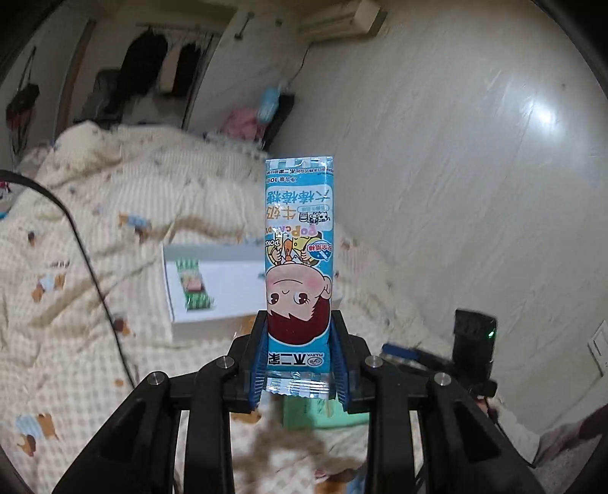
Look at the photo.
If a cloth is pulled across the picture starting from the right edge, which gets covered first: the tall blue candy packet at (x=298, y=184) or the green packet at (x=197, y=297)? Answer: the tall blue candy packet
If the green packet at (x=197, y=297) were pulled directly toward the tall blue candy packet at (x=298, y=184), would it move to the right or left in the image? Answer: right
If the two objects were slid sideways until they lined up along the camera's line of sight, which would be blocked from view, the green packet at (x=197, y=297) or the tall blue candy packet at (x=298, y=184)? Answer: the green packet
If a sensor reports each object's distance from the lens in meters, which reading would be lower, the tall blue candy packet at (x=298, y=184) or the green packet at (x=197, y=297)? Answer: the tall blue candy packet
